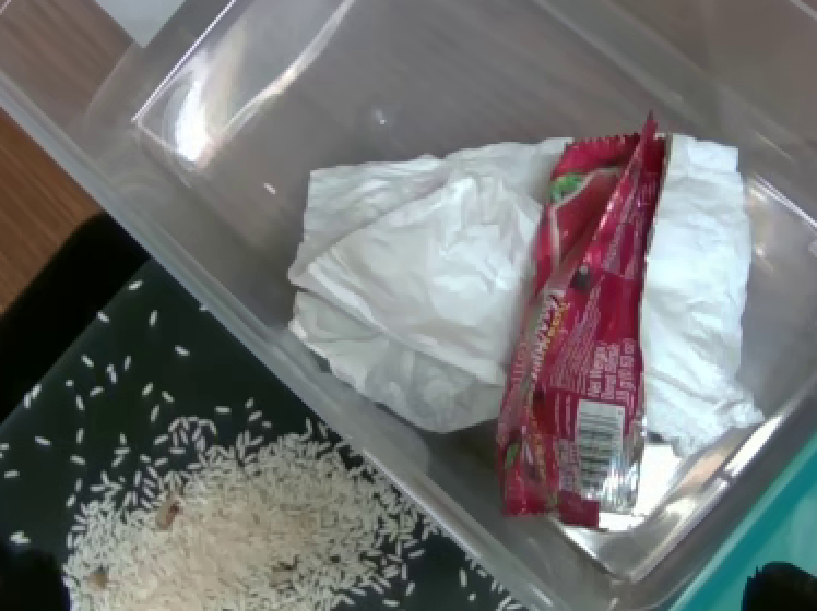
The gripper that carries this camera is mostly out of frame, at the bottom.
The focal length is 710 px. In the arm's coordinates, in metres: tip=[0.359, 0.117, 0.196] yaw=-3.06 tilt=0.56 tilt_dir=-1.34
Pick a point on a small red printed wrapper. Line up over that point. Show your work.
Small red printed wrapper: at (573, 393)
Where the gripper would land: (440, 499)
Offset right in the image ≈ 0.043 m
Offset up in the image ≈ 0.031 m
Image right, in the arm's axes = (cos(yaw), sin(yaw)) = (cos(-3.06), sin(-3.06)) = (-0.997, -0.082)
Image up, in the arm's axes = (-sin(yaw), cos(yaw)) = (0.082, -0.997)
Move = offset right * image right + offset up * image up = 0.043 * (-0.997, -0.082) + 0.031 * (0.082, -0.997) = (-0.040, -0.034) m
Target = tip + move = (0.359, 0.117) + (-0.040, -0.034) = (0.319, 0.083) m
Distance to move = sqrt((-0.040)^2 + (-0.034)^2) = 0.052 m
Lined up before the move (within 0.02 m)? 0.052 >= 0.02, so no
